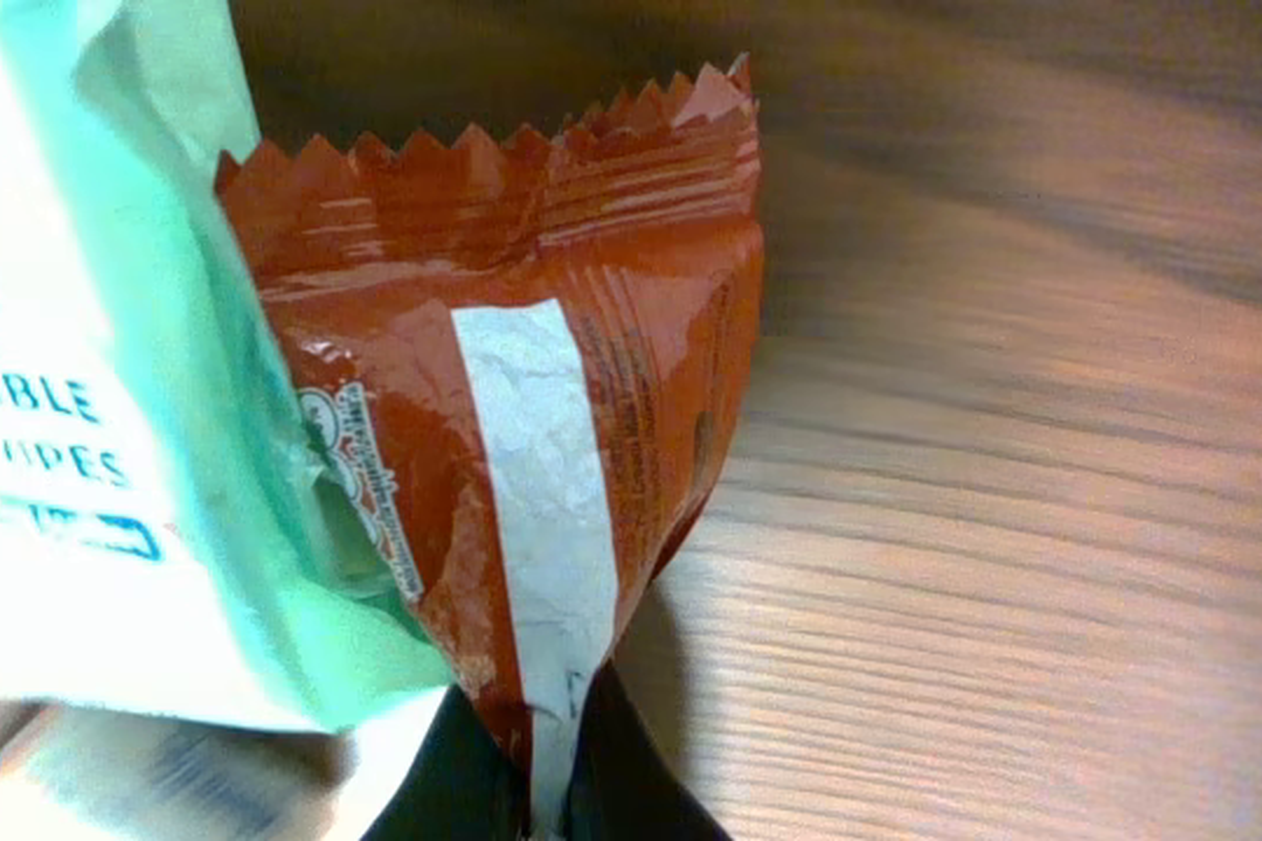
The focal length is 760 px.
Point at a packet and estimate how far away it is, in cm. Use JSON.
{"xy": [562, 398], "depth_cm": 7.3}
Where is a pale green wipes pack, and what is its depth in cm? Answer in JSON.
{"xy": [1, 398], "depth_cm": 9.6}
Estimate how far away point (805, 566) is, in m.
0.106
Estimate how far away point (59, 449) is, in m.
0.098
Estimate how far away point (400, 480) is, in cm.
7.4
